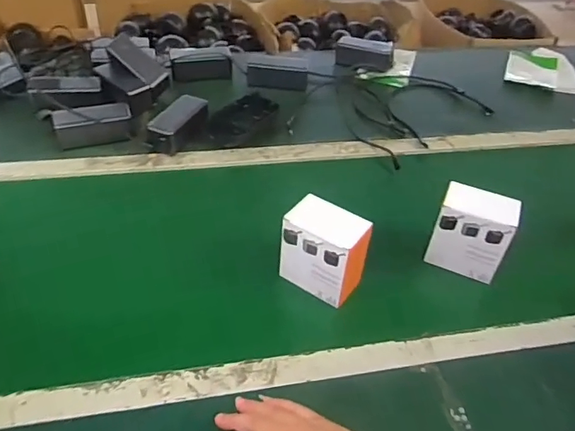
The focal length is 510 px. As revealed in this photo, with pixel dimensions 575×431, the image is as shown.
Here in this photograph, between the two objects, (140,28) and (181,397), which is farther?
(140,28)

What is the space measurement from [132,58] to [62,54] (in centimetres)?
19.9

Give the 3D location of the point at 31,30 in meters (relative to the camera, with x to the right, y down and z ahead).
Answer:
(-1.109, -0.803, 2.199)

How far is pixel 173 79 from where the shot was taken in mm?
1117

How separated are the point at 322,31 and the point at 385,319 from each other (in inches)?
60.95

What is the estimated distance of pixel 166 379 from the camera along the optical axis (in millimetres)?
583

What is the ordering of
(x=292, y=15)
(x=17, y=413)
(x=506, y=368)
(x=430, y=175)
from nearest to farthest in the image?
(x=17, y=413)
(x=506, y=368)
(x=430, y=175)
(x=292, y=15)

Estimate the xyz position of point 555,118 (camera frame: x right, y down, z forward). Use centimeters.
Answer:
(57.9, -21.1, 109.6)

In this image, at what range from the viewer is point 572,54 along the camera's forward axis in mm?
1417

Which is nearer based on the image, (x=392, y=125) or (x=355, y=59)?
(x=392, y=125)

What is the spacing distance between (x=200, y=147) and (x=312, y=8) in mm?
1588

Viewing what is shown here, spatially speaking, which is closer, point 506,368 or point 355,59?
point 506,368

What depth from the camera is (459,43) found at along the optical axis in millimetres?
2134

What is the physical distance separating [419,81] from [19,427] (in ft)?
3.298

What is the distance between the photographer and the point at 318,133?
3.227 ft

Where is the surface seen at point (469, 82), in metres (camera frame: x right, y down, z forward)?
(0.451, -0.329, 1.257)

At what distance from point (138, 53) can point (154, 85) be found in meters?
0.070

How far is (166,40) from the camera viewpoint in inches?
73.85

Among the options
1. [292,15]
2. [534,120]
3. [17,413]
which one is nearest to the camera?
[17,413]

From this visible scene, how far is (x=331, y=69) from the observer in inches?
49.39

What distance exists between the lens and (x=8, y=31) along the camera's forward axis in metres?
2.129

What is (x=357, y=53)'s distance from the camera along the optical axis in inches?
47.28

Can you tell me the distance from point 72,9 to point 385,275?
205.1 cm
